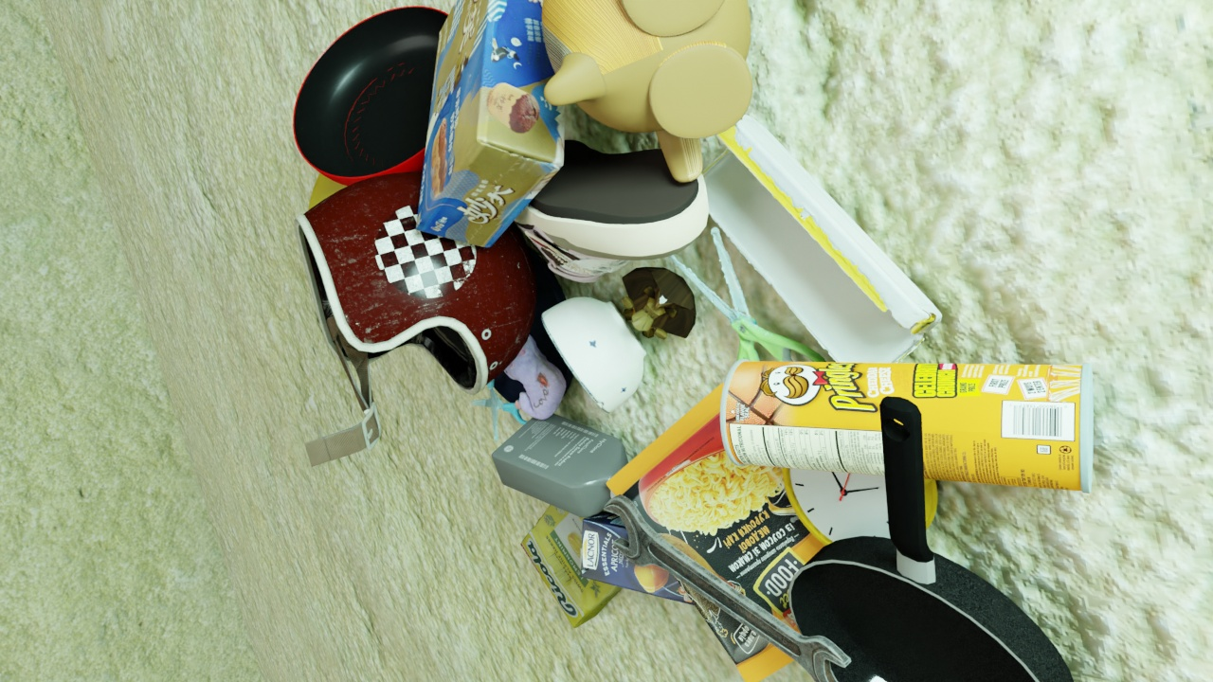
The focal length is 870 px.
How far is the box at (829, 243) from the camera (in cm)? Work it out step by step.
Opposite edges: (719, 138), (917, 345)
Physical span across the view ≈ 19.9 cm
Apparent span = sqrt((917 - 719)^2 + (345 - 138)^2) = 286 px
Depth = focal length * physical span / apparent span = 870 * 19.9 / 286 = 60.5 cm
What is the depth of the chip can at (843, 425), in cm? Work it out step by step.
Opposite edges: (721, 418), (1092, 429)
Physical span across the view ≈ 23.7 cm
Apparent span = sqrt((1092 - 721)^2 + (429 - 418)^2) = 371 px
Depth = focal length * physical span / apparent span = 870 * 23.7 / 371 = 55.6 cm
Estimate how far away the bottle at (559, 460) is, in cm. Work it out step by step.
Opposite edges: (497, 447), (610, 496)
Physical span across the view ≈ 12.6 cm
Apparent span = sqrt((610 - 497)^2 + (496 - 447)^2) = 123 px
Depth = focal length * physical span / apparent span = 870 * 12.6 / 123 = 89.1 cm
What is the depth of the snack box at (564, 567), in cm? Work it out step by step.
Opposite edges: (541, 516), (599, 610)
Physical span across the view ≈ 12.3 cm
Apparent span = sqrt((599 - 541)^2 + (610 - 516)^2) = 110 px
Depth = focal length * physical span / apparent span = 870 * 12.3 / 110 = 97.3 cm
